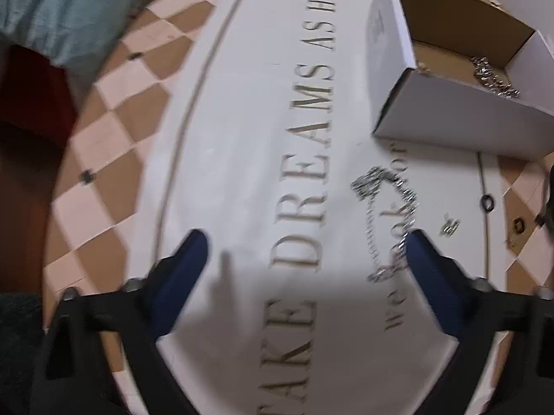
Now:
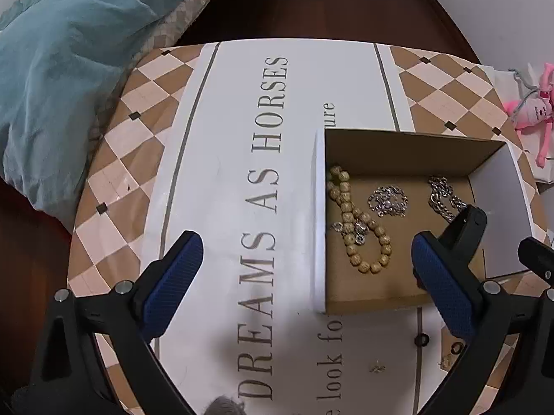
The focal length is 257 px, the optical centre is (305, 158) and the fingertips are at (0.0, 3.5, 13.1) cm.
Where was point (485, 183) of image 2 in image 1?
[521, 70]
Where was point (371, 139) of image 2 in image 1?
out of view
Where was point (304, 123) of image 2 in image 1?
[356, 7]
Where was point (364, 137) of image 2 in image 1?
out of view
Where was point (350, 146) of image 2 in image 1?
out of view
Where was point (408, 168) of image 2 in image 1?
[456, 38]
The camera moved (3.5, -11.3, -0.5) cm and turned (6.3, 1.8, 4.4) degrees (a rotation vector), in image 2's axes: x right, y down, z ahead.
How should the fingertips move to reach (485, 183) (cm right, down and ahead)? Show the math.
In image 1: (521, 70)
Lens distortion: too large to triangulate
Estimated depth: about 20.5 cm
Right of the camera: about 17.5 cm
Down from the camera: about 2.4 cm
Offset = (right, down, depth) - fingertips = (17.5, 2.4, 20.5) - (0.0, 3.5, 13.1) = (17.5, -1.1, 7.4) cm
Between the fingers? no
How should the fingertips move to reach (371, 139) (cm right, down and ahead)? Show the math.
In image 1: out of view, so can't triangulate
Estimated depth: about 18.2 cm
Right of the camera = (x - centre x) * depth / focal length = (371 - 305) * 18.2 / 257 = 4.7 cm
Down from the camera = (y - centre y) * depth / focal length = (139 - 158) * 18.2 / 257 = -1.3 cm
Offset = (right, down, depth) - fingertips = (4.7, -1.3, 18.2) - (0.0, 3.5, 13.1) = (4.7, -4.8, 5.1) cm
Between the fingers? no
